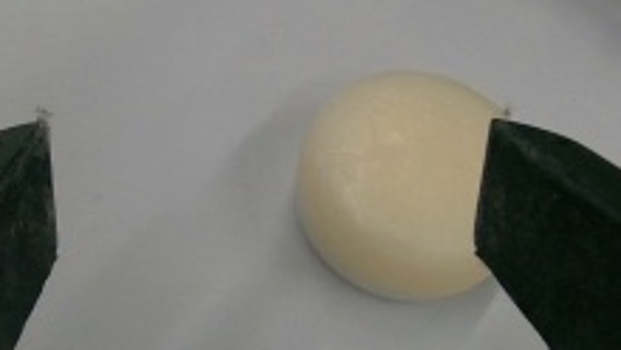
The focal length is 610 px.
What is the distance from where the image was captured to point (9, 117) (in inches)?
7.95

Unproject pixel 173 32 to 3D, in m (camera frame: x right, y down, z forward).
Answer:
(-0.054, -0.056, 0.233)

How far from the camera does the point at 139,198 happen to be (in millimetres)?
194

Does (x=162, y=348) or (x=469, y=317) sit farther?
(x=469, y=317)

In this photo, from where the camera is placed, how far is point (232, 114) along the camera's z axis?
217mm

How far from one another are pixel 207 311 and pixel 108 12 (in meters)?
0.128

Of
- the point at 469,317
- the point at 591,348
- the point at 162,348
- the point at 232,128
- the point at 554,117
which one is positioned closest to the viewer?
the point at 591,348

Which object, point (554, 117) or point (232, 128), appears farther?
point (554, 117)

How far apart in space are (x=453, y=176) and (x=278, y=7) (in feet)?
0.366

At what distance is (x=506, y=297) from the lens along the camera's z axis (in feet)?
0.650

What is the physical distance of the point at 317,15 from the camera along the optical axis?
0.248 metres

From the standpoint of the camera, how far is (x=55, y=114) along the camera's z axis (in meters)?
0.205

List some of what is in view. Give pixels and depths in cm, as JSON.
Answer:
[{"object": "cream round soap", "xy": [393, 182], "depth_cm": 17.3}]

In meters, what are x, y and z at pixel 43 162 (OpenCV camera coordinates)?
(-0.041, -0.002, 0.089)

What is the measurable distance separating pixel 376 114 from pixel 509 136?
0.085m

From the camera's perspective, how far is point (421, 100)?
18.7cm

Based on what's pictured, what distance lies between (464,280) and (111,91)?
0.433 feet

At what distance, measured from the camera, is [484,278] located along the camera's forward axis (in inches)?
7.09
